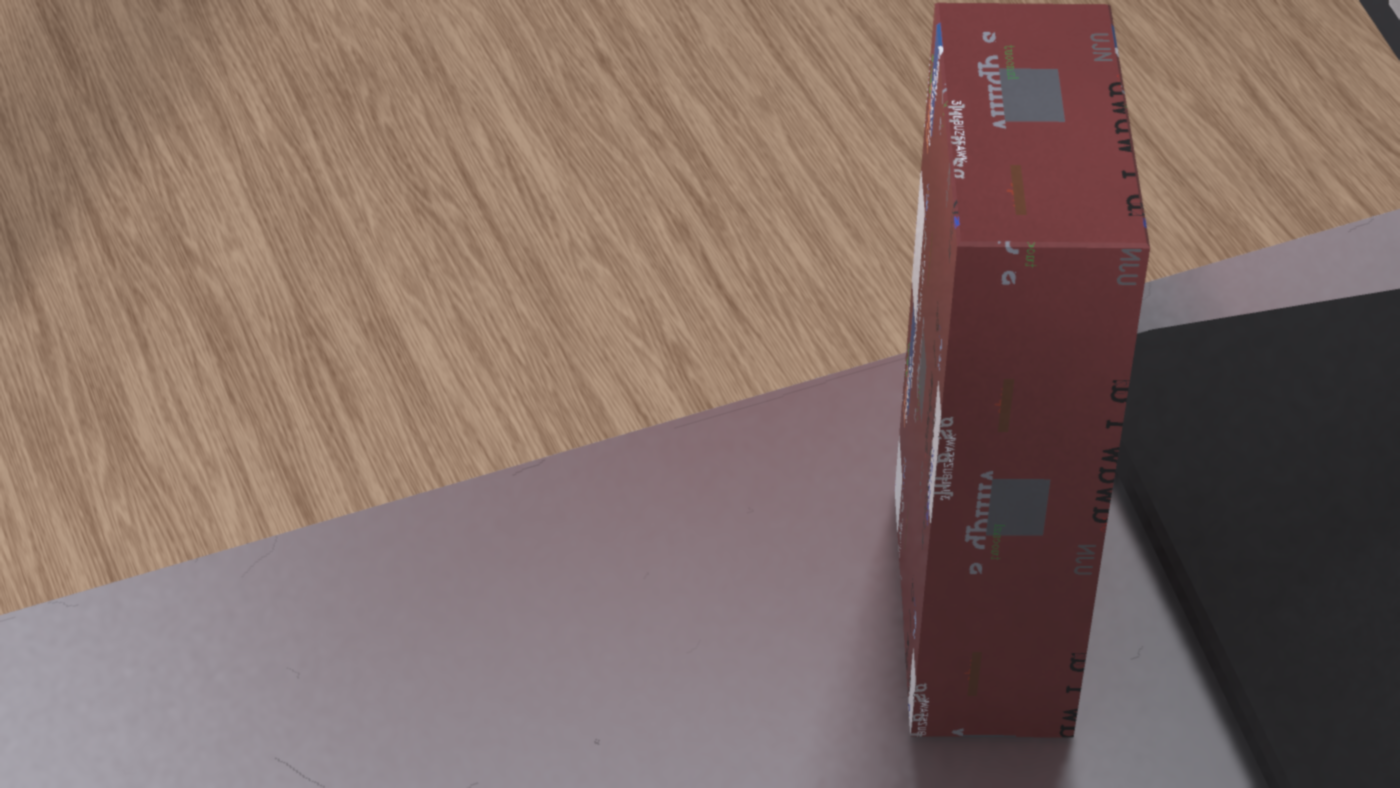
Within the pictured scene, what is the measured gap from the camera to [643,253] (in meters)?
1.914

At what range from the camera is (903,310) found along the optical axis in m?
1.877

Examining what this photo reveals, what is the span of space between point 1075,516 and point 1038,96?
98mm

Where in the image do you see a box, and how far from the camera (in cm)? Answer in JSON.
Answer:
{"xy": [1015, 363], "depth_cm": 64.3}

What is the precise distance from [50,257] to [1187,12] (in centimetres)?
81.8

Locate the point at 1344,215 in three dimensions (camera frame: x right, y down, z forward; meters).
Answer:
(0.428, -0.118, 1.949)

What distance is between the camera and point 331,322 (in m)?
1.864

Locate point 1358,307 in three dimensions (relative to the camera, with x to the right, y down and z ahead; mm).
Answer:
(187, -25, 834)

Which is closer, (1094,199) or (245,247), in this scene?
(1094,199)

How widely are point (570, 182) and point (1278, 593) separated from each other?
1246 mm

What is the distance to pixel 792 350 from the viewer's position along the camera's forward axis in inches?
72.82

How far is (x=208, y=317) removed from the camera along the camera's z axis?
6.122 feet

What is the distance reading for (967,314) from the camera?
63.3 cm

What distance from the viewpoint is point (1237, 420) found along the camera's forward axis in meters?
0.801

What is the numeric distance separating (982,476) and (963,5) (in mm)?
109

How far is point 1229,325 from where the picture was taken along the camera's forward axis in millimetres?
828

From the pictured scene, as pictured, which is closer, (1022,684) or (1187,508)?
(1022,684)

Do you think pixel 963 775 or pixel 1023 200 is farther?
pixel 963 775
